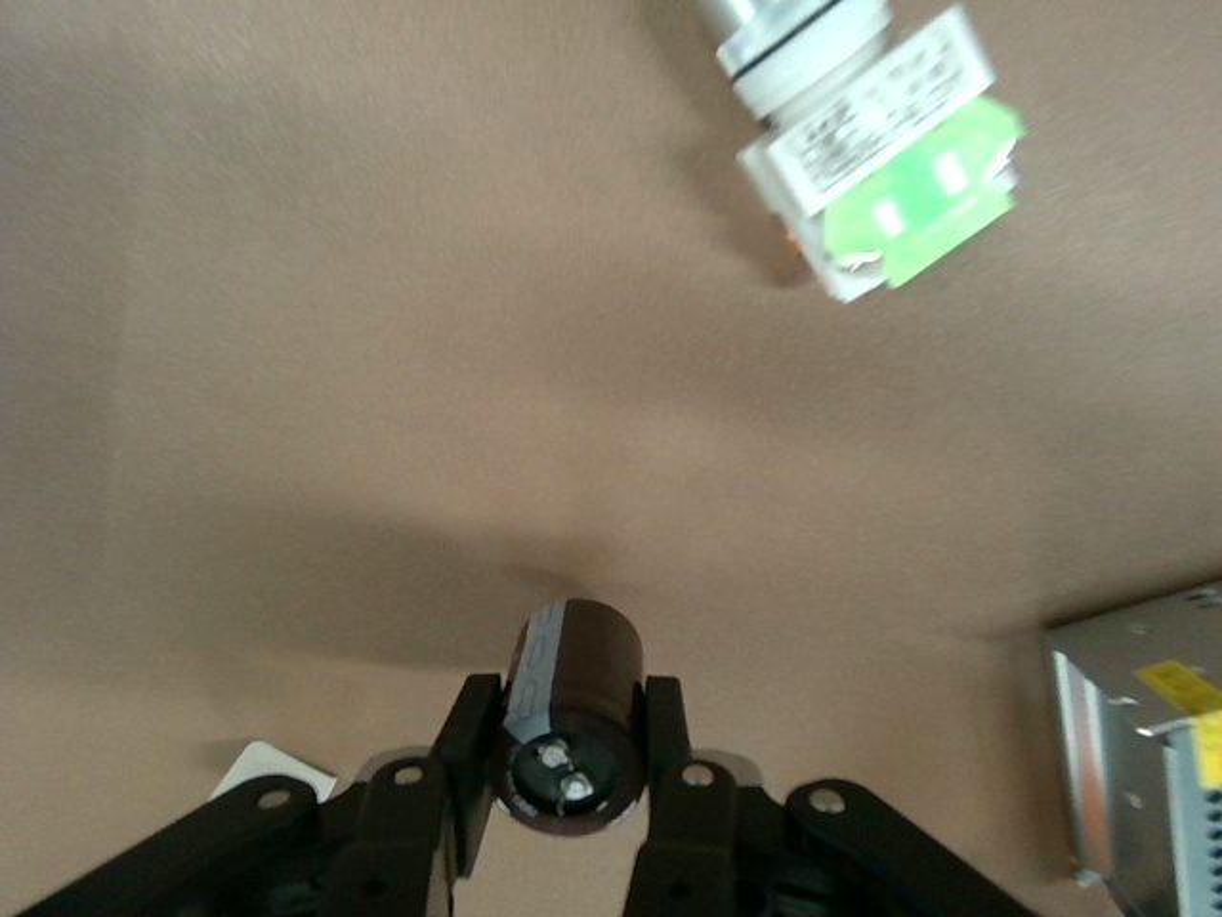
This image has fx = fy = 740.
### Along the viewing direction, how far away is the capacitor? A rough figure will do.
137 mm

### How long would the capacitor be if I held it up to a ruler? A rough figure will do.
49 mm

### For my lab report, what is the width of the capacitor? A rough figure will do.
26 mm

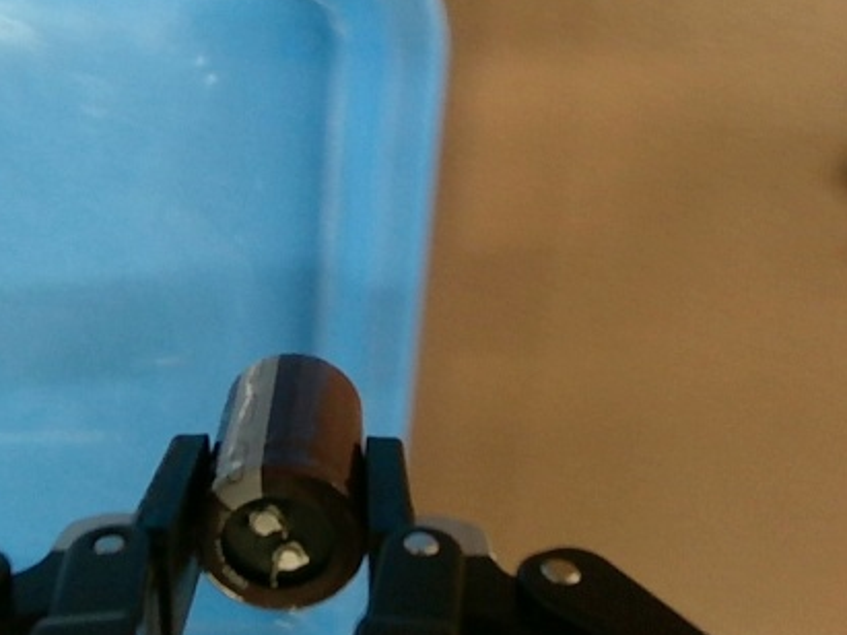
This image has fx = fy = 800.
### Along the viewing direction, how far away is the tray? A rough figure will do.
228 mm

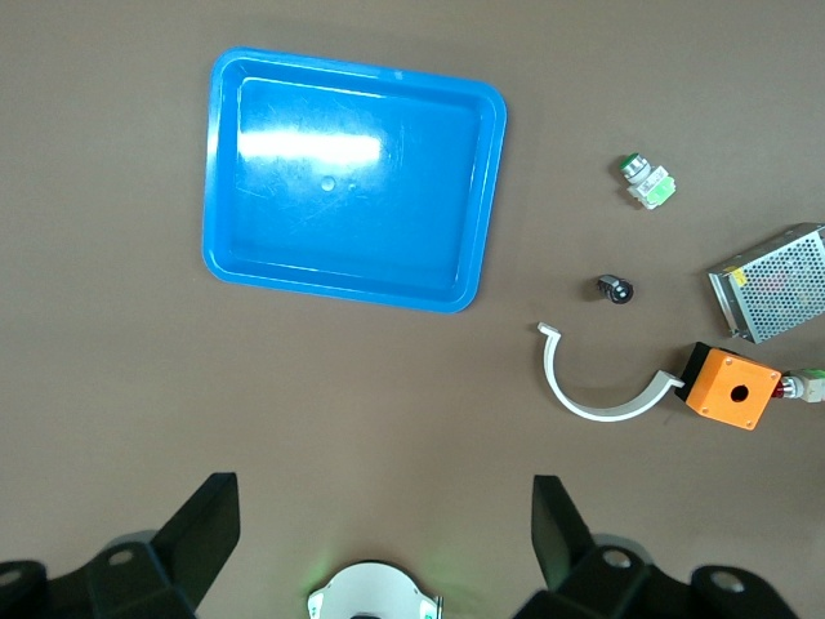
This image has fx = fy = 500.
### Along the viewing direction, how far away is the tray? A rough figure will do.
599 mm

